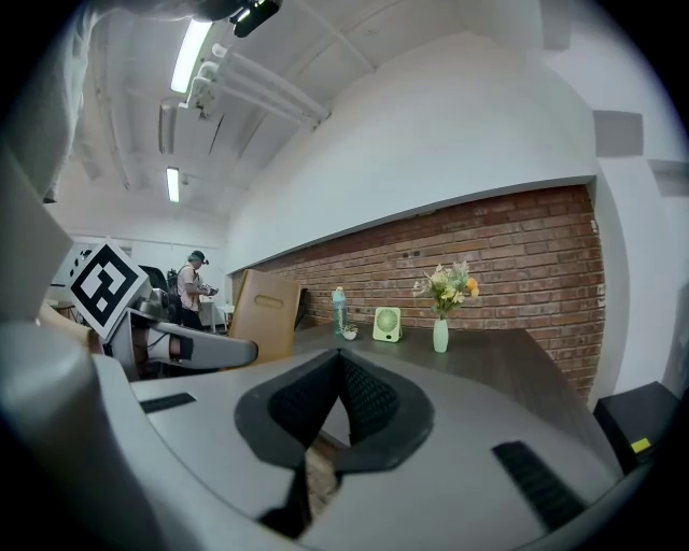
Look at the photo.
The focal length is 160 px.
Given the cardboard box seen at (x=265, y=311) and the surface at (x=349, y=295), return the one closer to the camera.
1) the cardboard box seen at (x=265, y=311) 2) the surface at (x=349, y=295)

1)

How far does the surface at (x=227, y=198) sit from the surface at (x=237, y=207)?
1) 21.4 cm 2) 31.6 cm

2)

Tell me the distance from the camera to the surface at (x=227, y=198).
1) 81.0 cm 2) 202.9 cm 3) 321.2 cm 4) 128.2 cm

3)

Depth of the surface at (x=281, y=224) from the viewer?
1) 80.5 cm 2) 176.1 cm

2)

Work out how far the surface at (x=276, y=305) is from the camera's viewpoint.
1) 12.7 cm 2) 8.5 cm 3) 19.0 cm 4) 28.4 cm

3)

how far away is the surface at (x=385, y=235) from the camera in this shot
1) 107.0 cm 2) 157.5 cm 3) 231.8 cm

1)

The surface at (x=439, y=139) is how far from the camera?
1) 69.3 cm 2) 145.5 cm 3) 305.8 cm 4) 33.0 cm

1)

